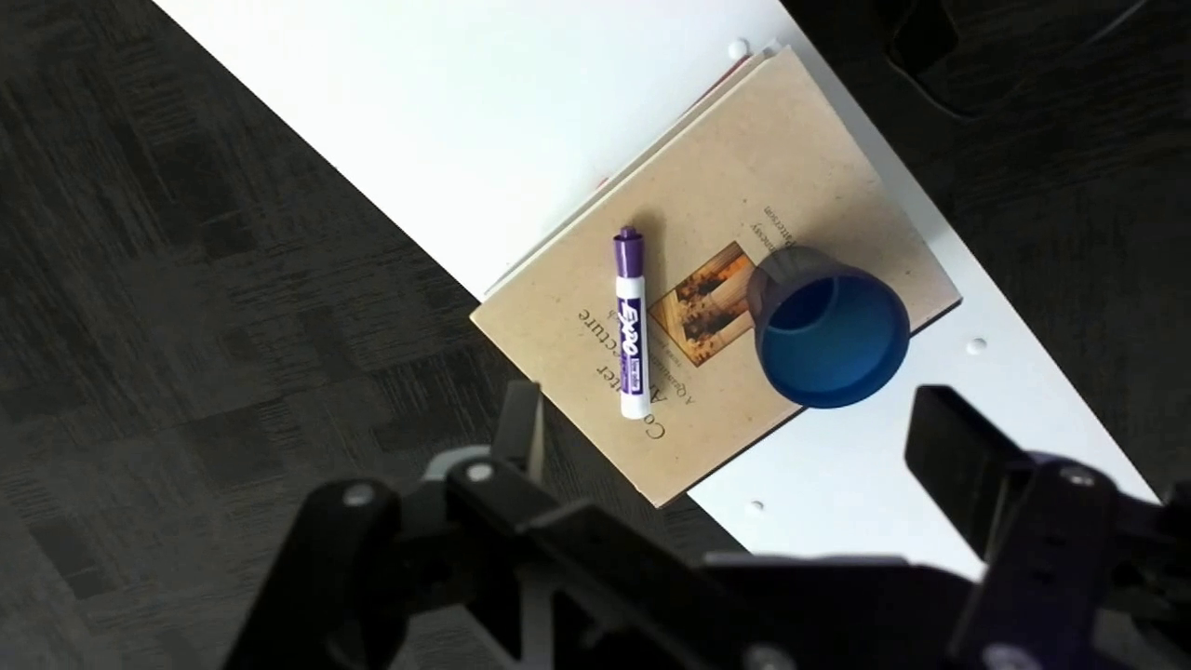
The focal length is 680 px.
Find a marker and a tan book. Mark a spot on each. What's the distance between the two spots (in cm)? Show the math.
Marker: at (632, 335), depth ≈ 41.3 cm
Tan book: at (715, 194), depth ≈ 39.9 cm
Offset across the image ≈ 9.5 cm
Depth offset = 41.3 - 39.9 = 1.4 cm
Total distance = √(offset across the image² + depth offset²) = √(9.5² + 1.4²) = 9.6 cm
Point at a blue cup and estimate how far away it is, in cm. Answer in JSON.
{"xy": [832, 349], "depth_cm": 39.9}
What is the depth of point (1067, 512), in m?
0.102
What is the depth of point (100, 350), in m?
1.226
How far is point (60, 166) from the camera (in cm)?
110.0
